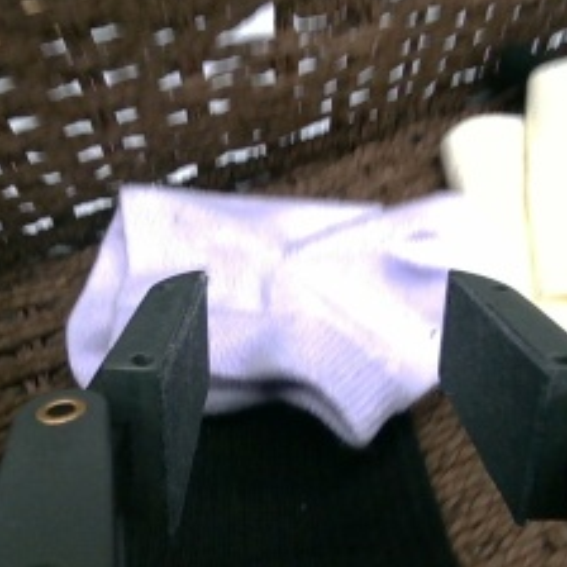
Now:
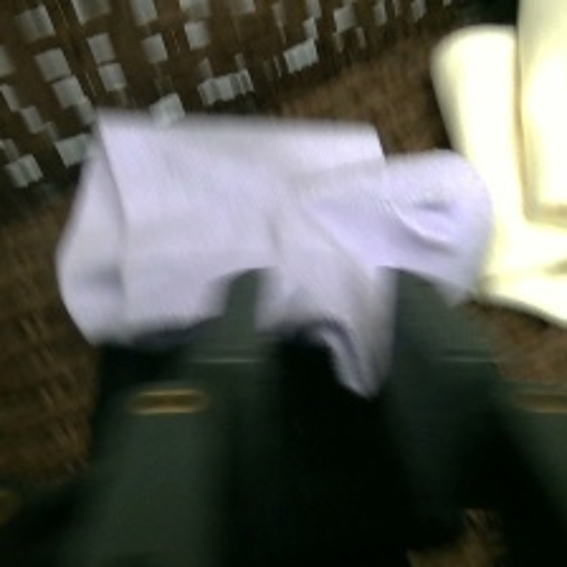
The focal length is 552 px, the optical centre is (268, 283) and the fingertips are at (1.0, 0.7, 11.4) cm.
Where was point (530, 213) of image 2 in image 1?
[538, 295]
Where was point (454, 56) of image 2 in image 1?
[464, 138]
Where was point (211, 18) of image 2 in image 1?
[235, 97]
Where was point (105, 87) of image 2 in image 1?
[127, 156]
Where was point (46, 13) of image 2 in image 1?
[79, 88]
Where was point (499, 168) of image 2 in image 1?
[508, 248]
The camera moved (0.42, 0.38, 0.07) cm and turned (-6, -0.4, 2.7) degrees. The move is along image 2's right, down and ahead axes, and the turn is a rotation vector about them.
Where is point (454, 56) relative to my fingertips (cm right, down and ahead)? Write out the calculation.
Same point in image 1: (464, 138)
Lens distortion: small
With the camera's turn undone = (464, 138) rotated by (6, 0.4, -2.7) degrees = (467, 64)
Shift in x = 467 - 454 = 13 px
Pixels from centre = 467 - 268 = 199 px
Depth = (focal length * move right - pixels from centre * move ahead) / shift = (552 * 0.42 - 199 * 0.07) / 13 = (231.84 - 13.93) / 13 = 217.91 / 13 = 16.8 cm
Right of the camera = (x - centre x) * depth / focal length = (454 - 268) * 16.8 / 552 = 5.7 cm
Down from the camera = (y - centre y) * depth / focal length = (56 - 283) * 16.8 / 552 = -6.9 cm
Offset = (right, down, depth) - fingertips = (5.7, -6.9, 16.8) - (1.0, 0.7, 11.4) = (4.7, -7.6, 5.4) cm
Would closing now pinch that exact spot? no
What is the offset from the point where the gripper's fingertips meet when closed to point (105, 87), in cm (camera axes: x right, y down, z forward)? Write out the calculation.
Same point in image 1: (127, 156)
Lens distortion: small
With the camera's turn undone = (127, 156) rotated by (6, 0.4, -2.7) degrees = (120, 101)
Shift in x = 120 - 105 = 15 px
Pixels from centre = 120 - 268 = -148 px
Depth = (focal length * move right - pixels from centre * move ahead) / shift = (552 * 0.42 - (-148) * 0.07) / 15 = (231.84 - (-10.36)) / 15 = 242.2 / 15 = 16.1 cm
Right of the camera = (x - centre x) * depth / focal length = (105 - 268) * 16.1 / 552 = -4.8 cm
Down from the camera = (y - centre y) * depth / focal length = (87 - 283) * 16.1 / 552 = -5.7 cm
Offset = (right, down, depth) - fingertips = (-4.8, -5.7, 16.1) - (1.0, 0.7, 11.4) = (-5.8, -6.4, 4.7) cm
Would closing now pinch that exact spot? no
